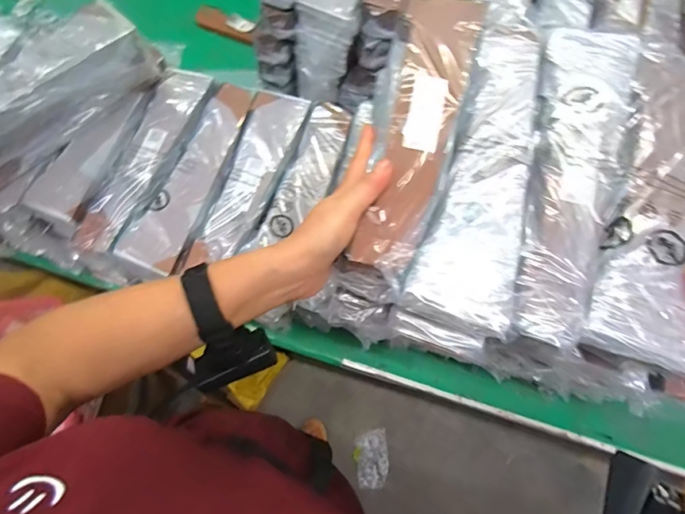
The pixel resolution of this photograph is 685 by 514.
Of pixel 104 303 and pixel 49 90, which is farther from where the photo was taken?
pixel 49 90

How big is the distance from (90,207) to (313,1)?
0.409m

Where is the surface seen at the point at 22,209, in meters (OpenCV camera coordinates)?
(-0.438, -0.064, 0.535)

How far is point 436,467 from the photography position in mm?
1237

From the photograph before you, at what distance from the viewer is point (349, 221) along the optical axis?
1.119 ft

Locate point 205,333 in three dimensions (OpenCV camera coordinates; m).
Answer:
(-0.113, 0.063, 0.326)

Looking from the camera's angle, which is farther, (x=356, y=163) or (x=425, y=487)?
(x=425, y=487)

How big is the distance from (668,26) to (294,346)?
0.730m

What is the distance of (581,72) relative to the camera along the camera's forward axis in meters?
0.414

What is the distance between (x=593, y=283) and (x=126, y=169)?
0.559 meters

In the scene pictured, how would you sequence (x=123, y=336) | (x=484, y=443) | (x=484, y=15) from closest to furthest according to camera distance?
(x=123, y=336)
(x=484, y=15)
(x=484, y=443)

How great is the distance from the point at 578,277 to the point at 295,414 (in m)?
1.055

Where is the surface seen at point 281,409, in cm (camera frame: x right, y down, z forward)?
(-18.9, 46.6, 123.0)

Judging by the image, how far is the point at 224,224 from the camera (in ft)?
1.752

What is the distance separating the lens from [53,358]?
277 mm

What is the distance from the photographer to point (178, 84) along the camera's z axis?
0.596 meters

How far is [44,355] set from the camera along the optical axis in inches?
10.87

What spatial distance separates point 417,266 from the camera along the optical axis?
13.75 inches

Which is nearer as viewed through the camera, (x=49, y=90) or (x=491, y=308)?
(x=491, y=308)

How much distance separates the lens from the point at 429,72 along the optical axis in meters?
0.401

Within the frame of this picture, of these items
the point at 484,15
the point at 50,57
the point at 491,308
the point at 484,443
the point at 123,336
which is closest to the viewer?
the point at 123,336

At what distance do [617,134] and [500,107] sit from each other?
0.105m

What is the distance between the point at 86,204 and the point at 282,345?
369 millimetres
